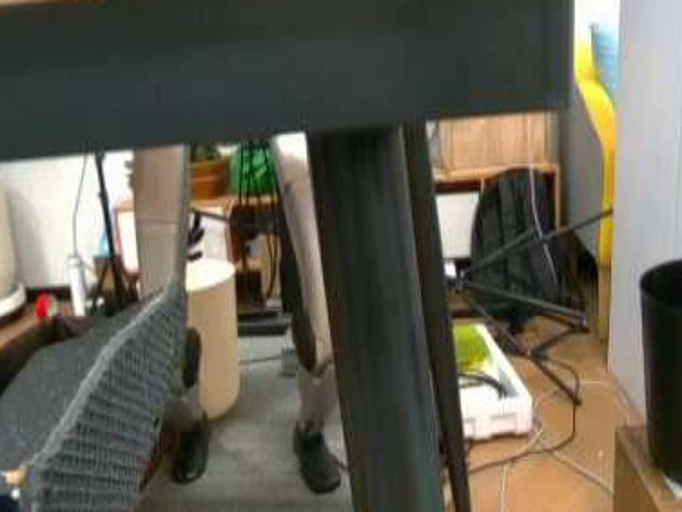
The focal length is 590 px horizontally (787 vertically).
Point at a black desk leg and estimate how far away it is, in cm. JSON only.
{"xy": [356, 167], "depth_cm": 26.9}
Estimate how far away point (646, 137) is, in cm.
143.6
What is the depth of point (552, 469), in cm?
139.5
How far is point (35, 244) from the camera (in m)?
2.71
